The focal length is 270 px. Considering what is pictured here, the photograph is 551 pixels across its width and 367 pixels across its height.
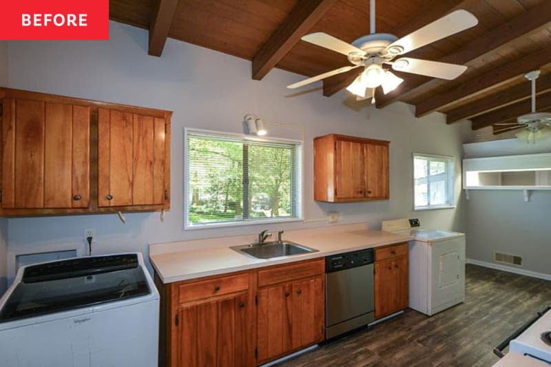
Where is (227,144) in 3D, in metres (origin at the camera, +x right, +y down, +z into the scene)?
(-0.48, -0.39, 2.72)

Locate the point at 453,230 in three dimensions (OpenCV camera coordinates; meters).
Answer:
(3.31, 0.87, 5.00)

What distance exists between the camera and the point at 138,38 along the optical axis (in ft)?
7.41

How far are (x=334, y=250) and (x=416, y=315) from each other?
1511mm

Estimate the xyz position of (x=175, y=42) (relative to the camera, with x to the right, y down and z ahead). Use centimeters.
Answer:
(-90, -127, 243)

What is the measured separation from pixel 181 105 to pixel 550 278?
5.93m

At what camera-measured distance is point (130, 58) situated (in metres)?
2.23

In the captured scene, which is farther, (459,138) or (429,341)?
(459,138)

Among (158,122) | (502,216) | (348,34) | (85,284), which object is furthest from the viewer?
(502,216)

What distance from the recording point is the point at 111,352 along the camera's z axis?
1409 millimetres

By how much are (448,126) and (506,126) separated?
40.2 inches

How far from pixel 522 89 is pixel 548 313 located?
154 inches

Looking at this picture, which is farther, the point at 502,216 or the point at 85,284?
the point at 502,216

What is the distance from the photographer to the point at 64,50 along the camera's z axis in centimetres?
200

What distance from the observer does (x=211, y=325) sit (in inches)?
75.6

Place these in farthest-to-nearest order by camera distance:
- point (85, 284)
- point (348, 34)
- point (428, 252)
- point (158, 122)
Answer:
point (428, 252), point (348, 34), point (158, 122), point (85, 284)

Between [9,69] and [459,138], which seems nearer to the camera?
[9,69]

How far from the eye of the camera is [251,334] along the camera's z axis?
2.08 m

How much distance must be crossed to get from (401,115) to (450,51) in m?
1.33

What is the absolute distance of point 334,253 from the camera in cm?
250

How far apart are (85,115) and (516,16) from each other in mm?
3623

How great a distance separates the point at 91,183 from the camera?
1.80 m

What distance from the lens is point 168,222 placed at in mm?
2379
